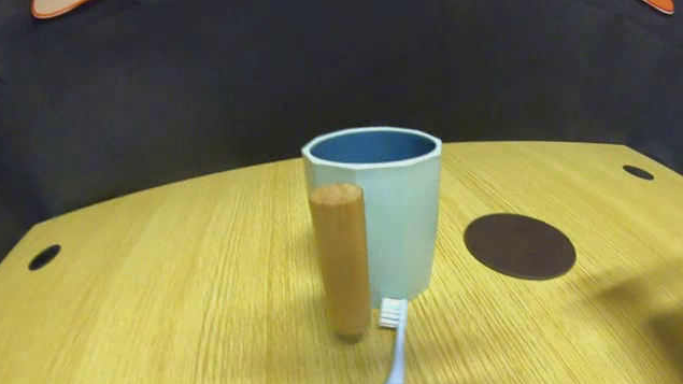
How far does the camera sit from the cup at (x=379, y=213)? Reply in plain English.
The depth is 18.4 centimetres.
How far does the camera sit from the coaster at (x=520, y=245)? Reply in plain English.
The depth is 27.4 centimetres.
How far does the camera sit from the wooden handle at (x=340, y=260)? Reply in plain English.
The depth is 16.1 centimetres.
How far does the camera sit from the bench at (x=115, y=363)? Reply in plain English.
The depth is 19.0 centimetres.
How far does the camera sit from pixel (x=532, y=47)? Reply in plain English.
The depth is 42.1 centimetres.
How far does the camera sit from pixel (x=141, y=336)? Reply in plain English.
The depth is 21.6 centimetres.
